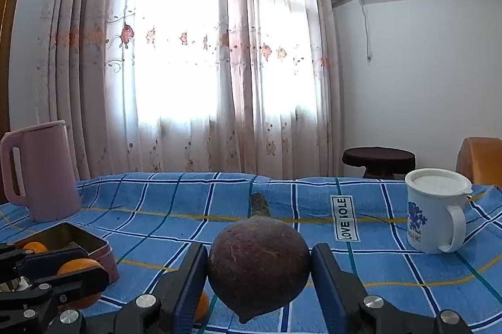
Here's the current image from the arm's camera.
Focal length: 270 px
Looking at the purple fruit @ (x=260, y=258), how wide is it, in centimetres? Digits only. 4.4
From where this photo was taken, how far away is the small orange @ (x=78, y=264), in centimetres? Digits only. 14.9
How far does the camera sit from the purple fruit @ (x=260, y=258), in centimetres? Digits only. 10.5
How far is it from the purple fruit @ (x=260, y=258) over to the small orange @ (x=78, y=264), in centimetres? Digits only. 13.6
